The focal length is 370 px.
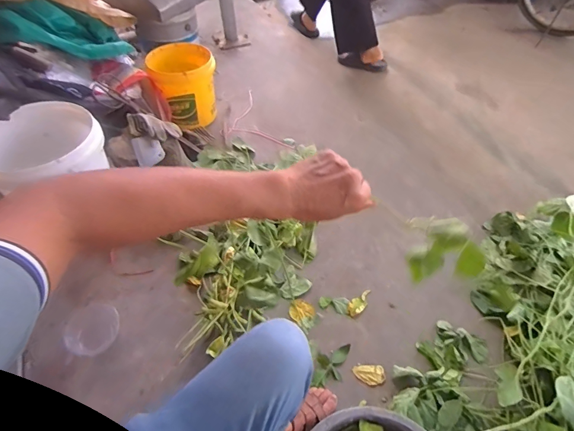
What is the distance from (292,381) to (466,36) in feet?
7.868

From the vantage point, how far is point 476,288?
3.724ft

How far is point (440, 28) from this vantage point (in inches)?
90.08

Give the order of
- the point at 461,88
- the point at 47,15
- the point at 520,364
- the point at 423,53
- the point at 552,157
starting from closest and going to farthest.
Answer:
the point at 520,364 → the point at 47,15 → the point at 552,157 → the point at 461,88 → the point at 423,53

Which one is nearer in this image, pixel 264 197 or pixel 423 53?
pixel 264 197

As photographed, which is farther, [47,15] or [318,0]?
[318,0]

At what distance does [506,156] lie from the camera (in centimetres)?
157.6

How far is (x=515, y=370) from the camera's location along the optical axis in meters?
0.888

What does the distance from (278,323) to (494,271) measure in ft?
2.967

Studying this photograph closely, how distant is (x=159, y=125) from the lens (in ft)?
3.988

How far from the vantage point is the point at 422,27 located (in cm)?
229.4

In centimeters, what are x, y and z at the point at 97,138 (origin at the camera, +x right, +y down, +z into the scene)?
(-52.2, -21.3, 101.9)

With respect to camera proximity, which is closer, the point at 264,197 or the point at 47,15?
the point at 264,197

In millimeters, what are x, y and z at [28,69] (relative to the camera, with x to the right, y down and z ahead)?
(-877, -497, 1256)

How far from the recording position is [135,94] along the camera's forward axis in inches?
53.86

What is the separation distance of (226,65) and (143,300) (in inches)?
54.75

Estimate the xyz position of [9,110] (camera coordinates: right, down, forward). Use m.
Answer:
(-0.761, -0.288, 1.012)

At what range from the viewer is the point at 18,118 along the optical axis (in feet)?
3.473

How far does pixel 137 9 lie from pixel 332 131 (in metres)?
0.953

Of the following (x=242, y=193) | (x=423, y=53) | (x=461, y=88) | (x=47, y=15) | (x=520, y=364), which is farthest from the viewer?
(x=423, y=53)

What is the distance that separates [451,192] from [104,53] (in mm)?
1463

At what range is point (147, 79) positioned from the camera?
4.644 ft

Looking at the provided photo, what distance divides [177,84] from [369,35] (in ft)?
3.447
